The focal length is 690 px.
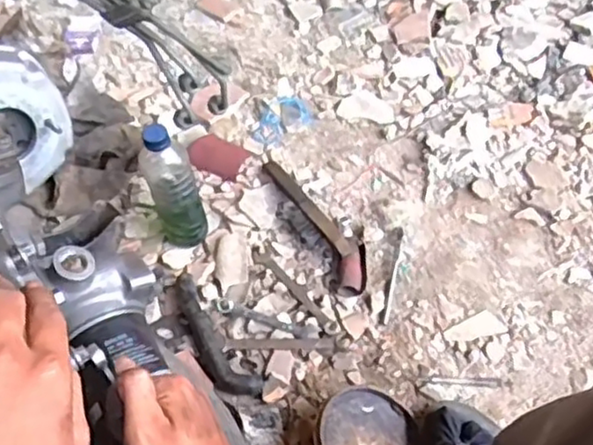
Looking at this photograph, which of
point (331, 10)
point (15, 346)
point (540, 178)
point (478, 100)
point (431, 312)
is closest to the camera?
point (15, 346)

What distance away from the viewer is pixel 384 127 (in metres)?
1.139

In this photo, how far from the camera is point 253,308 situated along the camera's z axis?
92.1 centimetres

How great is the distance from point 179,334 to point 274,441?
19.4 cm

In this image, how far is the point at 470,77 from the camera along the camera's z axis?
1176 mm

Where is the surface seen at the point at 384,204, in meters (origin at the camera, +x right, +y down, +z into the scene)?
(0.130, -0.027, 1.029)

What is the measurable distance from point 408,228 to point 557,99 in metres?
0.359

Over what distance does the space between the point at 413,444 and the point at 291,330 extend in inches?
8.37

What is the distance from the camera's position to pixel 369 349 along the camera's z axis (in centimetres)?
87.9

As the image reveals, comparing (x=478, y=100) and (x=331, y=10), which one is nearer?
(x=478, y=100)

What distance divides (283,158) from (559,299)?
46.3 centimetres

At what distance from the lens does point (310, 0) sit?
1324 mm

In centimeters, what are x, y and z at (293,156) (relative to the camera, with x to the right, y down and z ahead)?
(-0.5, -10.5, 111.4)

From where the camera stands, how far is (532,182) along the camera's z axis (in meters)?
1.032

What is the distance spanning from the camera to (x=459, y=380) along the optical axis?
0.842 meters

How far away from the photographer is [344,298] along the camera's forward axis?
0.925 meters

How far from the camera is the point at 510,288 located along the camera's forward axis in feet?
3.033

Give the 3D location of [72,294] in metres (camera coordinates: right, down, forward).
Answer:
(-0.174, 0.056, 0.541)

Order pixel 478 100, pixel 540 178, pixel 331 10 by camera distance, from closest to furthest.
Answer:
pixel 540 178 → pixel 478 100 → pixel 331 10

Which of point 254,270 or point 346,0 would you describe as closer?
point 254,270

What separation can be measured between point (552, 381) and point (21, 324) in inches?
26.98

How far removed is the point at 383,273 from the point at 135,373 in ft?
1.826

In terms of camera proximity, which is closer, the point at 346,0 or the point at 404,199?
the point at 404,199
